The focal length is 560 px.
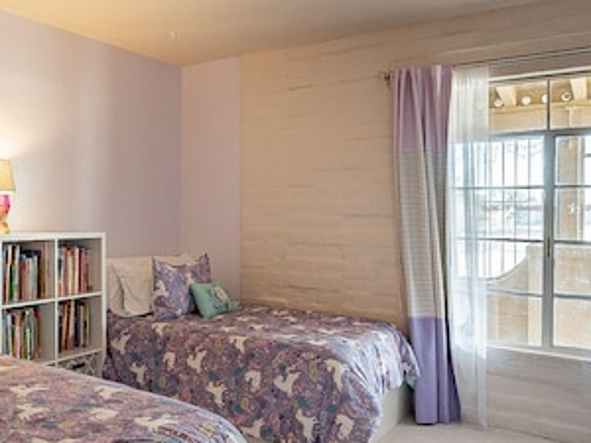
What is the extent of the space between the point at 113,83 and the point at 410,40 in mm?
2116

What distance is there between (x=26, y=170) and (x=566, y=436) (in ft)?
11.8

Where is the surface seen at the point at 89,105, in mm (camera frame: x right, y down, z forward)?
(-1476, -829, 3810)

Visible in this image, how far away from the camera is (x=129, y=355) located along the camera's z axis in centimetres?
345

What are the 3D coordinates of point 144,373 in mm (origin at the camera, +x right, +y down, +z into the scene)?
(-949, 940, 3397)

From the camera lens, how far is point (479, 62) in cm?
359

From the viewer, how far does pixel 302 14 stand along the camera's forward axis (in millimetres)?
3482

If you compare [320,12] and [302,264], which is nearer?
[320,12]

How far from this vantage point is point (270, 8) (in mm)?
3348

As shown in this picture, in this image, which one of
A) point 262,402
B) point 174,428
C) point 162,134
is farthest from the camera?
point 162,134

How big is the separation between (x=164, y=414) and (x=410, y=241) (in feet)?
7.19

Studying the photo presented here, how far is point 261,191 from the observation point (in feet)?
14.2

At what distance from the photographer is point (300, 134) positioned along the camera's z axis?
164 inches

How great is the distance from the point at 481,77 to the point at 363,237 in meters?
1.25

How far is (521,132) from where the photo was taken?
361 centimetres

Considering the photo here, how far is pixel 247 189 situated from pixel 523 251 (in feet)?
6.47

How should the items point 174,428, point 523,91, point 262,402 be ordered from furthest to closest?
point 523,91, point 262,402, point 174,428

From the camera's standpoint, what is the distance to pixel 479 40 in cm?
358

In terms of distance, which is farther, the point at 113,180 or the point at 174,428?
the point at 113,180

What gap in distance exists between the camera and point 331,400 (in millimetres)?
2866

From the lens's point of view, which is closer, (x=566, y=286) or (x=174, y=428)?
(x=174, y=428)

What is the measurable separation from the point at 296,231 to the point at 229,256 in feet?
2.15

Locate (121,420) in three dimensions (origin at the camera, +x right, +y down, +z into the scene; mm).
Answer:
(-601, 677, 1858)
